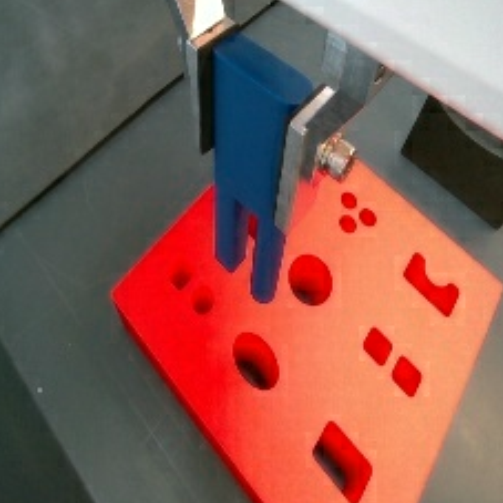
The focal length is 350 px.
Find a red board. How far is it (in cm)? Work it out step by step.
Pixel: (337, 395)
Opposite edges: (220, 450), (425, 220)
Size in pixels = sqrt((425 - 220)**2 + (450 - 220)**2) = 308 px
Actual size ~ 23.0 cm
Distance from the camera = focal length * actual size / size in pixels = 350 * 23.0 / 308 = 26.1 cm
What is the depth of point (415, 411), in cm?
24.3
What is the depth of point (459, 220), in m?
0.373
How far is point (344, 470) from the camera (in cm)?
25.9
